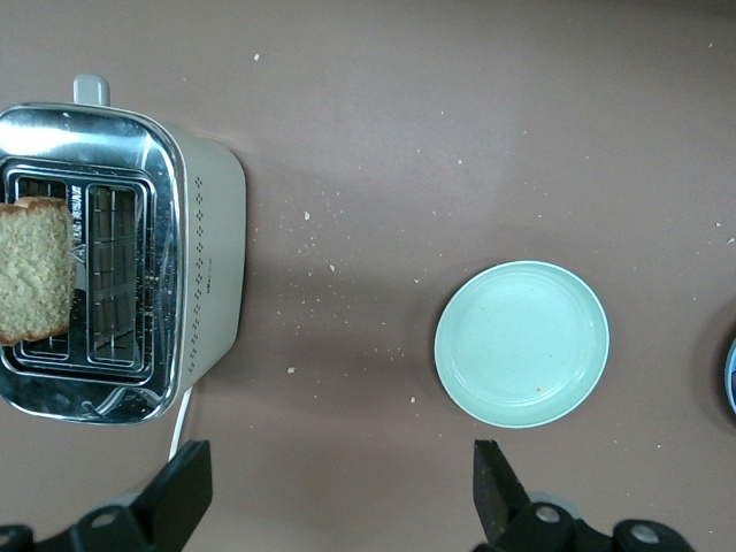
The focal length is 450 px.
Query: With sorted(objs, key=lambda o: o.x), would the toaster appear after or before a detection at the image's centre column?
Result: Before.
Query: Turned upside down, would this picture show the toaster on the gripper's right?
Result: Yes.
